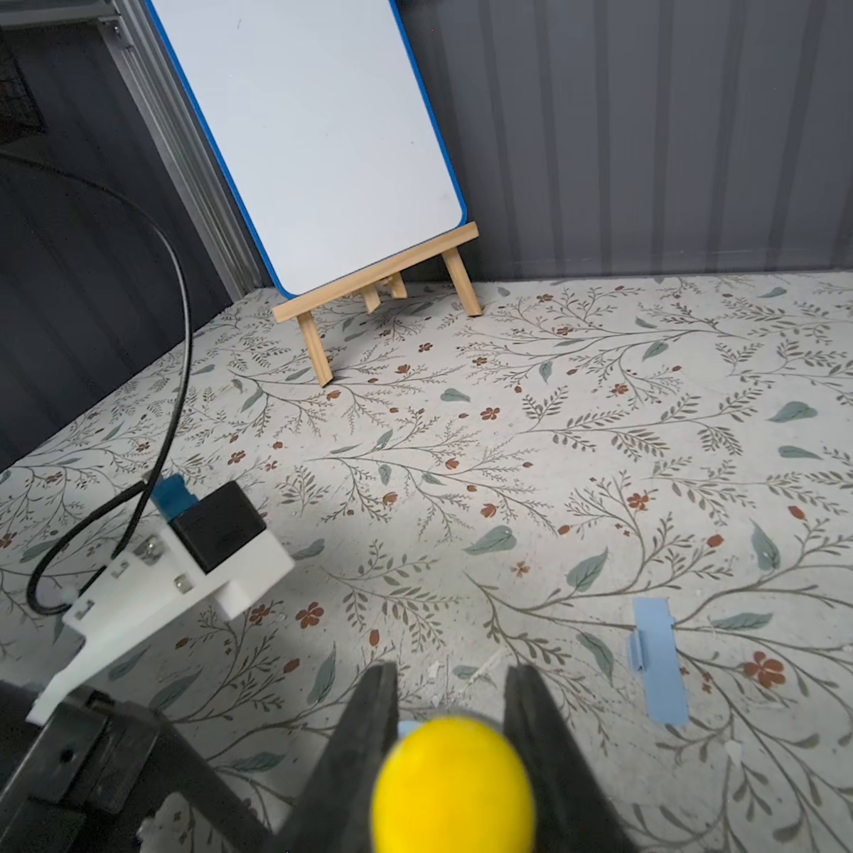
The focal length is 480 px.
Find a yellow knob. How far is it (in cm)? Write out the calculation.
Position in the image: (453, 782)
Endpoints: (376, 784), (529, 784)
Size in the image = 529 - 376 = 153 px
Real size ~ 1.9 cm
Distance = focal length * real size / size in the image = 480 * 1.9 / 153 = 6.0 cm
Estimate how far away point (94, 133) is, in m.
0.642
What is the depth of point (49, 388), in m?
0.612
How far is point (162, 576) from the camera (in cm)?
18.4
